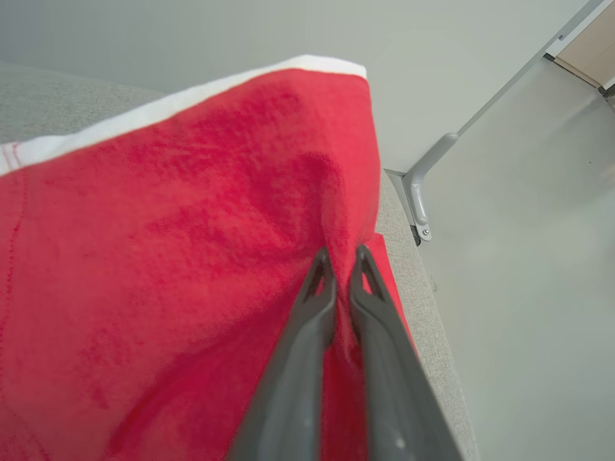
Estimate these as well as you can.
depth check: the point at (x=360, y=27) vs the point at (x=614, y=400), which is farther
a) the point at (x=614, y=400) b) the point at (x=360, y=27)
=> a)
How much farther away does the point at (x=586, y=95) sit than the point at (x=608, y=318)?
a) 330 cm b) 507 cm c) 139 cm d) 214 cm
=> c)
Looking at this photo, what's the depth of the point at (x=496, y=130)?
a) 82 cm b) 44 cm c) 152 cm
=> c)
